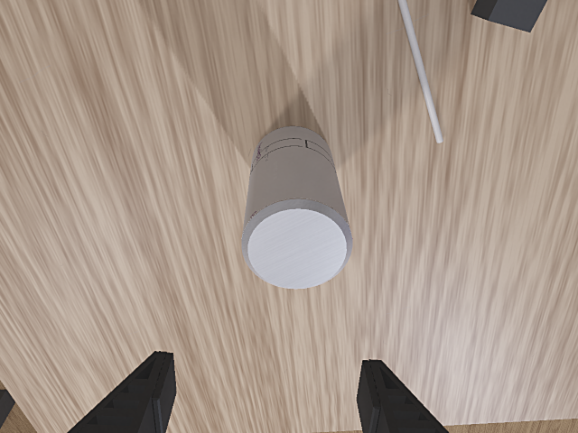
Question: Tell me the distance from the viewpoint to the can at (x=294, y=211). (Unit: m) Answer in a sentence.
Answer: It's 0.241 meters away.

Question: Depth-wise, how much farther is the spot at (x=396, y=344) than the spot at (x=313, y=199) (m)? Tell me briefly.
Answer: By about 0.233 meters.

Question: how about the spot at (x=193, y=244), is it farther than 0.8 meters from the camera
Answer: Nope.

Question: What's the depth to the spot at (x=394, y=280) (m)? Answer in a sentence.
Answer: I'd say 0.428 meters.

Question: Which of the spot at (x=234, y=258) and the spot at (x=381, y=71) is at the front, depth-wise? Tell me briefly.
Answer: Should be the spot at (x=381, y=71).

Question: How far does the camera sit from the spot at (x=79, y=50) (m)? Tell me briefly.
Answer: Depth: 0.308 meters.

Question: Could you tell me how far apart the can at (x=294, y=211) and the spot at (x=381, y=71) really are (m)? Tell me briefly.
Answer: Around 0.146 meters.

